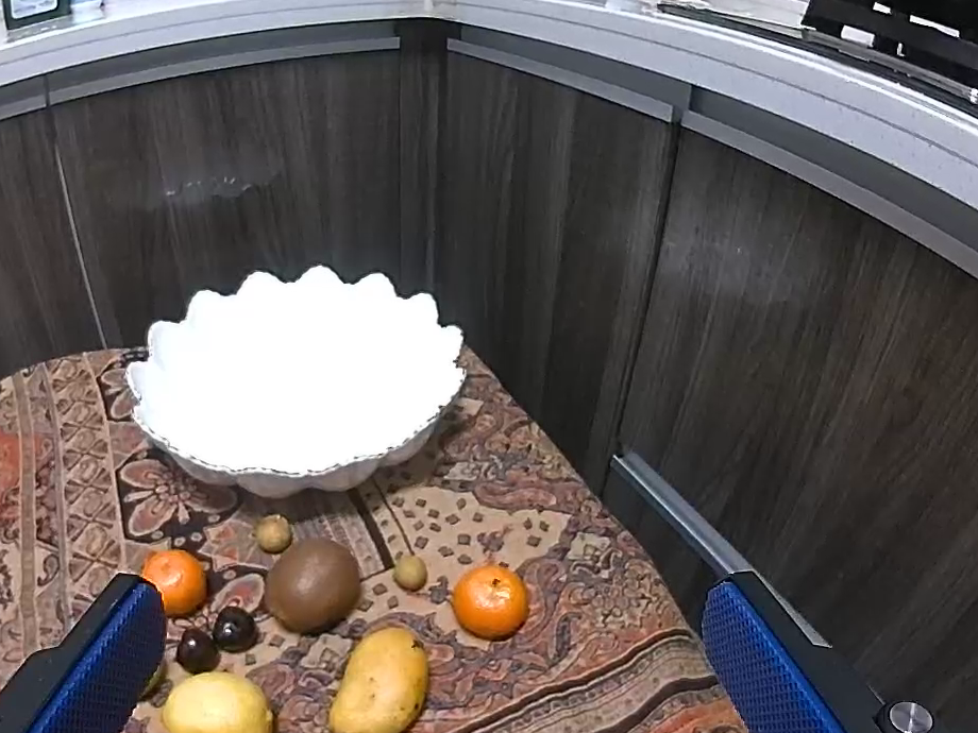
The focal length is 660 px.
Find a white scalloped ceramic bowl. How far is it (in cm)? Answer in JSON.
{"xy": [315, 380], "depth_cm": 60.3}
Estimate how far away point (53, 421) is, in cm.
55.4
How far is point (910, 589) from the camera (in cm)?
34.6
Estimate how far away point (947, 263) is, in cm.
28.0
